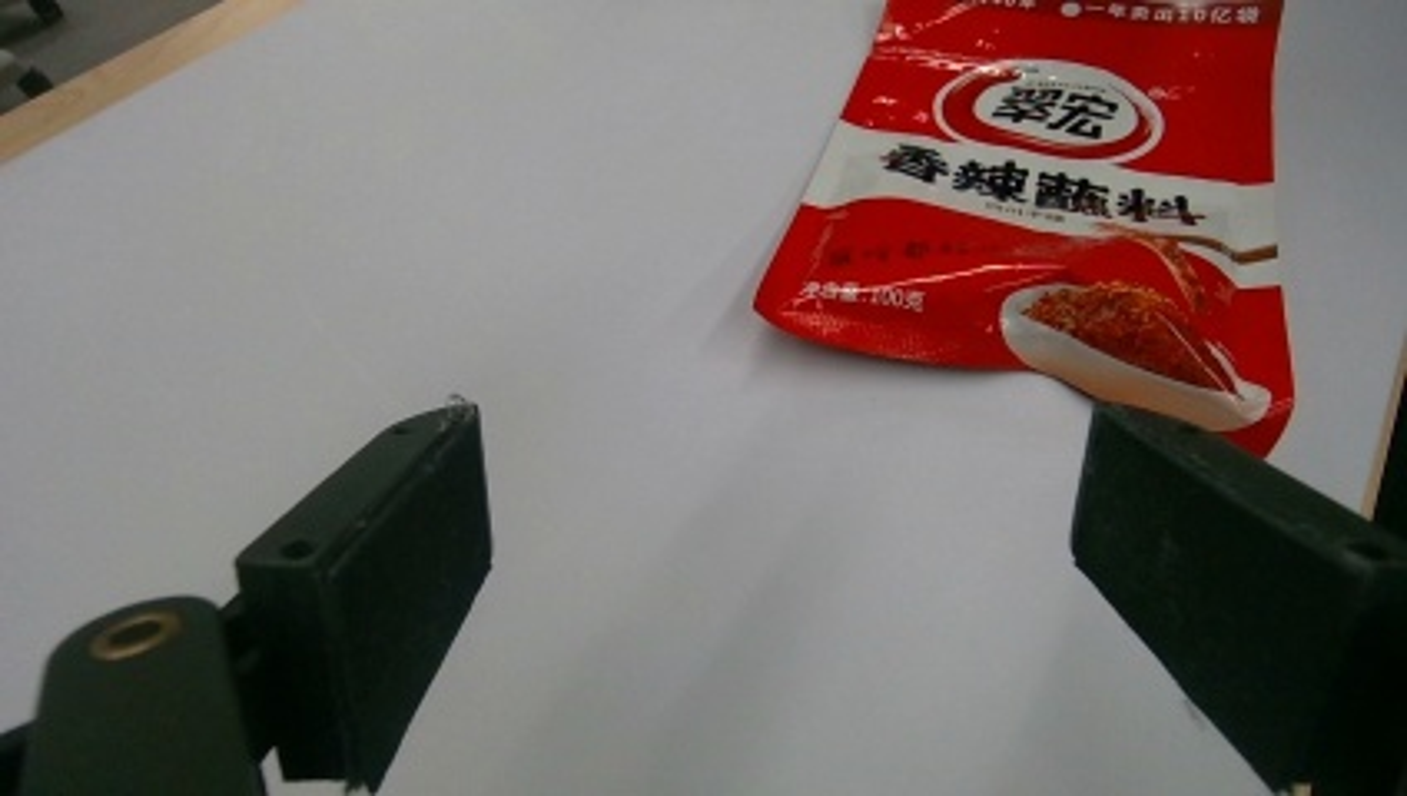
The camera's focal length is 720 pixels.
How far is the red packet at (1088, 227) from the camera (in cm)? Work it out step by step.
Physical span ~ 16.0 cm
Edge pixels: (791, 227), (1272, 227)
Span in the image = 1272 - 791 = 481 px
Distance from the camera = focal length * physical span / span in the image = 720 * 16.0 / 481 = 24.0 cm
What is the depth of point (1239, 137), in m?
0.27
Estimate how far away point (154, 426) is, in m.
0.23
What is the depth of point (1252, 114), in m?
0.27
